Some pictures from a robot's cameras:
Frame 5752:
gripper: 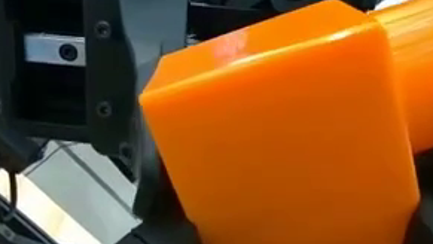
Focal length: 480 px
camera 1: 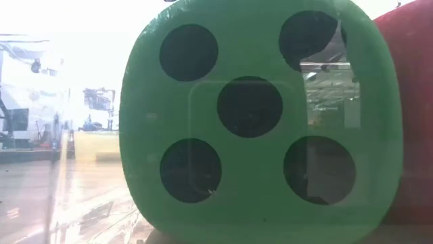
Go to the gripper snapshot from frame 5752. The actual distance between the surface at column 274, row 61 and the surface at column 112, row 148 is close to 9.5 cm.
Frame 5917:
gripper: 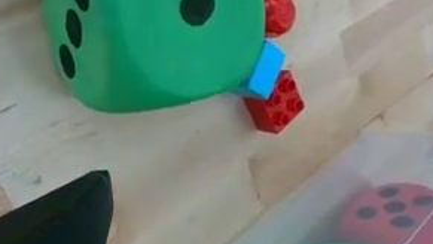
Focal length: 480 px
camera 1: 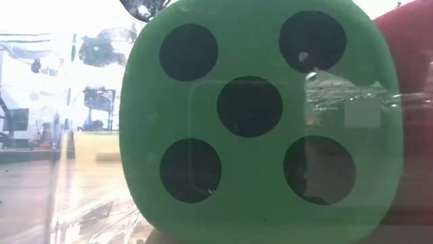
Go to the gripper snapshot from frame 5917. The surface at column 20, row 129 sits 24.2 cm from the camera.
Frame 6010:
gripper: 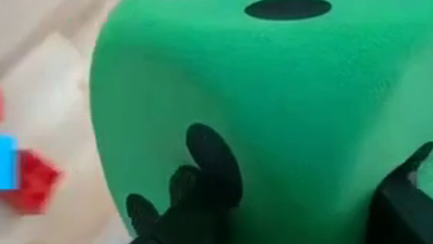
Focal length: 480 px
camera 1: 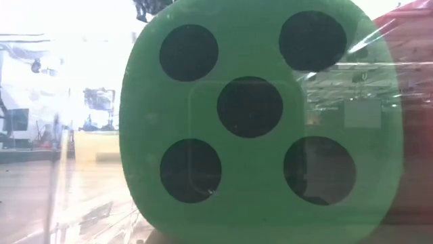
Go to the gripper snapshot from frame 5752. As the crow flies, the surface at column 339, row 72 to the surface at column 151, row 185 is 4.0 cm.
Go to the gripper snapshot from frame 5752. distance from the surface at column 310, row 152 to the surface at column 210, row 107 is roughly 1.6 cm
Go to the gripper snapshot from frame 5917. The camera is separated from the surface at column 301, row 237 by 36.3 cm.
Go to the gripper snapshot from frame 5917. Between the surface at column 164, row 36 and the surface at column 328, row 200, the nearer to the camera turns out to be the surface at column 164, row 36.
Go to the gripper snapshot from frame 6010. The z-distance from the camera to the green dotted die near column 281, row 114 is 8.1 cm.
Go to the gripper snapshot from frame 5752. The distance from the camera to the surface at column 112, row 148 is 15.3 cm.
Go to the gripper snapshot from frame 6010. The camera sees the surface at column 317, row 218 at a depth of 8.4 cm.
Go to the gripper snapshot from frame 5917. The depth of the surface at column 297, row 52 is 35.1 cm.
